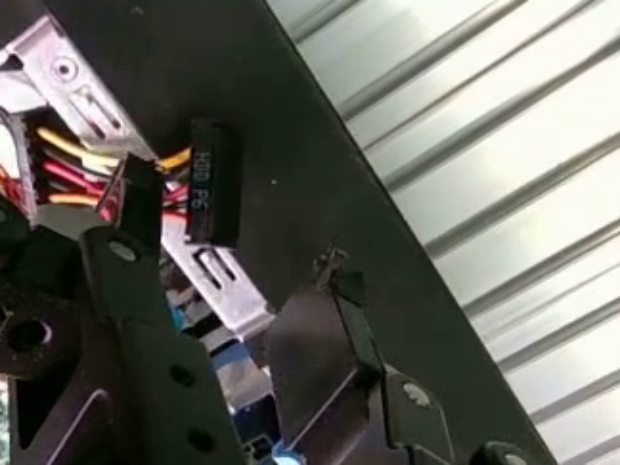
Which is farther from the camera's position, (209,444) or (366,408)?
(366,408)

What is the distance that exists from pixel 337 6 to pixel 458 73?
60 mm

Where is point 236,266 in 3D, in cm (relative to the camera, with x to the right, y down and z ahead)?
(-1.7, 0.8, 17.7)

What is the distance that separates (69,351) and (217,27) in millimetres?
76

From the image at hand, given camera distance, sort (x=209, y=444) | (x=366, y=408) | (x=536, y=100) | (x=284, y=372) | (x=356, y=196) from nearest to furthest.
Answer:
(x=209, y=444) < (x=366, y=408) < (x=284, y=372) < (x=356, y=196) < (x=536, y=100)

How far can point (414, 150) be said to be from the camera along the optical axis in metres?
0.358

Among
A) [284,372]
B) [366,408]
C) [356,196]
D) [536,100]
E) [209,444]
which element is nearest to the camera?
[209,444]

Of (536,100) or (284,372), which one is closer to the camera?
(284,372)

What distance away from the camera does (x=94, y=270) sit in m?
0.103

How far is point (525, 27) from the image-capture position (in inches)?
13.49

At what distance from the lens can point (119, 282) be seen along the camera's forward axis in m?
0.104

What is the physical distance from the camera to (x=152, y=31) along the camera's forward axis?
152 mm

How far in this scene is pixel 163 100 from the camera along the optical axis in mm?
157

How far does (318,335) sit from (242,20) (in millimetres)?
64

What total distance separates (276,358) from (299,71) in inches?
2.29

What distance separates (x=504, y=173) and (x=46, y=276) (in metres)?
0.294

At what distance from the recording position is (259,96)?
15.9 centimetres

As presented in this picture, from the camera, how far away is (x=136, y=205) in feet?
0.445

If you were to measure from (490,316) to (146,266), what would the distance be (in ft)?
1.011

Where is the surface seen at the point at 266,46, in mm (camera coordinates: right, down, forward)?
(-9, -37, 155)

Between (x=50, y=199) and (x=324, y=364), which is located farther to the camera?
(x=50, y=199)

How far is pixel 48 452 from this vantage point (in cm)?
9.1

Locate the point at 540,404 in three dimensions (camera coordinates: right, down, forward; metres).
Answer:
(0.121, 0.092, 0.419)
